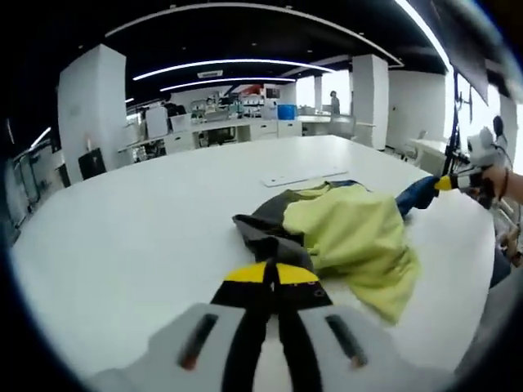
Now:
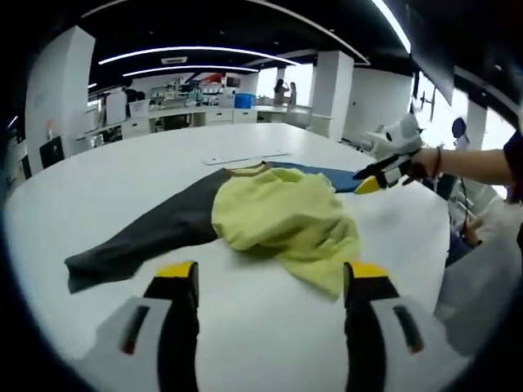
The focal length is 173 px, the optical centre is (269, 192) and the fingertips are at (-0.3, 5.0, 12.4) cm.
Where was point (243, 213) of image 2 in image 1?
[314, 236]
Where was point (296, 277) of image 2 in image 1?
[363, 301]
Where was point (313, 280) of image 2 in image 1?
[379, 305]
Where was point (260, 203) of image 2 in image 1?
[331, 229]
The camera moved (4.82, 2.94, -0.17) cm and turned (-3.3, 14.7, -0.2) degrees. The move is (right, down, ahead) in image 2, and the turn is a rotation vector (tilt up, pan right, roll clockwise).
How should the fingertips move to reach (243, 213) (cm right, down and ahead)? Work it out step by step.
Match in image 1: (314, 236)
Lens distortion: too large to triangulate
Depth: about 28.3 cm
Right of the camera = (x - centre x) * depth / focal length = (243 - 269) * 28.3 / 173 = -4.3 cm
Down from the camera = (y - centre y) * depth / focal length = (213 - 192) * 28.3 / 173 = 3.4 cm
Offset = (right, down, depth) - fingertips = (-4.3, 3.4, 28.3) - (-0.3, 5.0, 12.4) = (-4.0, -1.6, 15.9) cm
Between the fingers? no
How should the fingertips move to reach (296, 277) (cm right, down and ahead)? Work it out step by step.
Match in image 1: (363, 301)
Lens distortion: too large to triangulate
Depth: about 19.4 cm
Right of the camera: about 3.3 cm
Down from the camera: about 10.5 cm
Offset = (right, down, depth) - fingertips = (3.3, 10.5, 19.4) - (-0.3, 5.0, 12.4) = (3.6, 5.5, 7.0) cm
Between the fingers? no
